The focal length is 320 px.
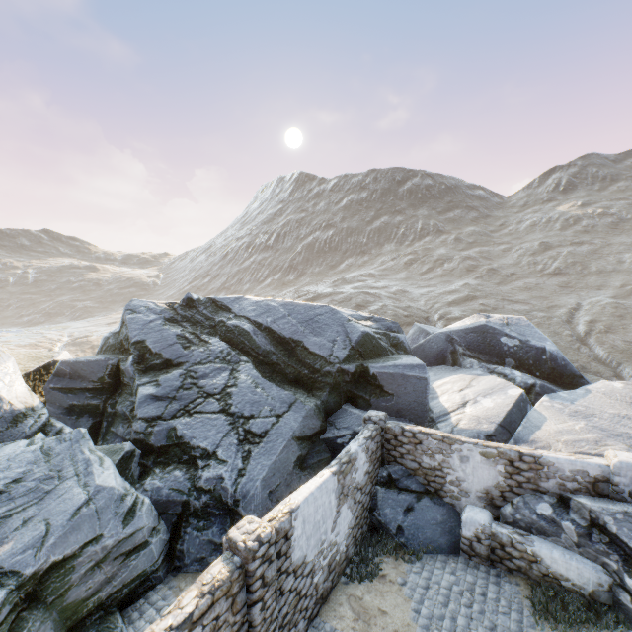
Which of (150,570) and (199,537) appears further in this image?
(199,537)

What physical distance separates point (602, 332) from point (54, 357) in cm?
4219

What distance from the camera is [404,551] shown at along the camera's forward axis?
29.5 feet

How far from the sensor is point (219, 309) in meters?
15.7

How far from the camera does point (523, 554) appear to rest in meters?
8.10

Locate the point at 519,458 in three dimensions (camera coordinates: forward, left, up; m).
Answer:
(8.70, -5.61, -3.93)

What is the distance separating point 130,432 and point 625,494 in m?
14.4

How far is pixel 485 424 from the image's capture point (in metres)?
11.3

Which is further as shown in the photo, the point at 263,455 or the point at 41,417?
the point at 41,417

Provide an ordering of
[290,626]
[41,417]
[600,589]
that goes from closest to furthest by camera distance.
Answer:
[290,626] < [600,589] < [41,417]

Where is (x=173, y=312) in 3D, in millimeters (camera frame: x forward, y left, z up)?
(15562, 7027, 170)

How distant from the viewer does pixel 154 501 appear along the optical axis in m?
9.06

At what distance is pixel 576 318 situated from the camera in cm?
3397

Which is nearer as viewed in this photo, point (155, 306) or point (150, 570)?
point (150, 570)

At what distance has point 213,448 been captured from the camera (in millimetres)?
9625

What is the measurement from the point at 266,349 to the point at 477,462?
346 inches

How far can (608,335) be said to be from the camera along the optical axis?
29203mm

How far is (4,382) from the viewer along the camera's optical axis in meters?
10.7

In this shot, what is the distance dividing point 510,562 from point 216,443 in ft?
28.4

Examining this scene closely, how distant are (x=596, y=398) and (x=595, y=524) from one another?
6936mm

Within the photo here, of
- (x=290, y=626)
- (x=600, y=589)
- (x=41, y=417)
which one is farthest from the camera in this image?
(x=41, y=417)

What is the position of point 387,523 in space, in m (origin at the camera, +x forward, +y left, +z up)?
(9.42, -2.13, -6.20)

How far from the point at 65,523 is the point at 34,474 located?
222 cm
